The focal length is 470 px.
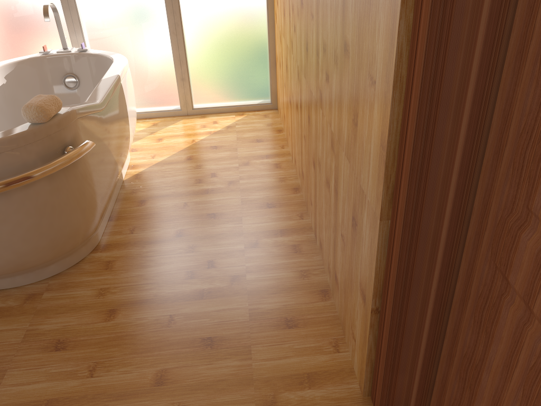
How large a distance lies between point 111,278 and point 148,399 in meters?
0.66

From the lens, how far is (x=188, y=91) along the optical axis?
139 inches

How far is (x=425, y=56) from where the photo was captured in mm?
844

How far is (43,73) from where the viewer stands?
2.98 meters

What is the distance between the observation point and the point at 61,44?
10.9 feet

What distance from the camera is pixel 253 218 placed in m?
2.34

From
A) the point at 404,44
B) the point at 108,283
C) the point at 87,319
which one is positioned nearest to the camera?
the point at 404,44

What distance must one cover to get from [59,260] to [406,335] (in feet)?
4.87

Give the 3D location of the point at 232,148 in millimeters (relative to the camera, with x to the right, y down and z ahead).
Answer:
(-250, -353, 3058)

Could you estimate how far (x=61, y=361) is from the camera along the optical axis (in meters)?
1.62

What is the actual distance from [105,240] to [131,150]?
1.03 m

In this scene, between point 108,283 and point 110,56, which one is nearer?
point 108,283

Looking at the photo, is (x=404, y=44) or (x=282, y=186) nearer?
(x=404, y=44)

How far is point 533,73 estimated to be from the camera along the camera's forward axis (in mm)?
736

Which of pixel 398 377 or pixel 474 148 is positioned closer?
pixel 474 148

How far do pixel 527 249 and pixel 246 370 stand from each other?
1.04 metres

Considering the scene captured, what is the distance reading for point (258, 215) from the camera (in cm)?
236

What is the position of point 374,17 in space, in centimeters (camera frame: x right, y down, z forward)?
(23, -40, 102)

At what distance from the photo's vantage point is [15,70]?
287cm

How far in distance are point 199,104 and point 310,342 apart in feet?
8.00

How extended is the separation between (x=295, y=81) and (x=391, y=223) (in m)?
1.50

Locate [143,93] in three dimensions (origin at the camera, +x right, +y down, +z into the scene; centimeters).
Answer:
(-96, -83, 354)

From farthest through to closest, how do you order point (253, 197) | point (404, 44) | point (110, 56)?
point (110, 56) > point (253, 197) > point (404, 44)
